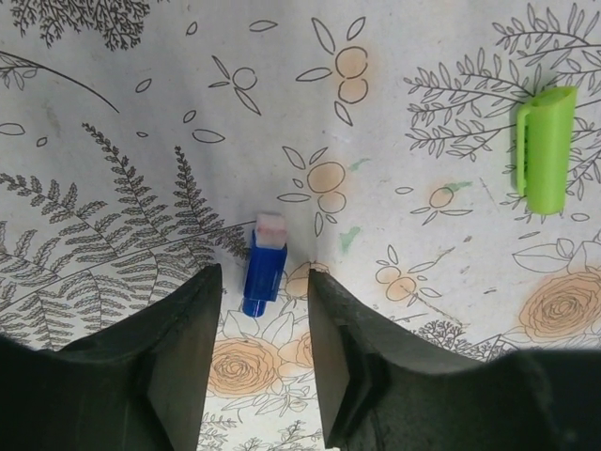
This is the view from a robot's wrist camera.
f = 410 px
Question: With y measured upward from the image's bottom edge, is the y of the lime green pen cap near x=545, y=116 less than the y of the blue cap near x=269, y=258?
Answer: No.

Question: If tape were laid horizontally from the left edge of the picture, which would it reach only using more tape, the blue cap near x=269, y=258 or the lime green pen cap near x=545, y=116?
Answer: The lime green pen cap.

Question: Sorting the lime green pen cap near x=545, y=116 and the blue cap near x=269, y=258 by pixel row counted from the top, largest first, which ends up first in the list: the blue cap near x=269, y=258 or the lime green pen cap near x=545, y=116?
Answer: The blue cap.

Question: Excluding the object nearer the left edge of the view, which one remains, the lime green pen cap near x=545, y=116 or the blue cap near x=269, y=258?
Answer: The lime green pen cap.

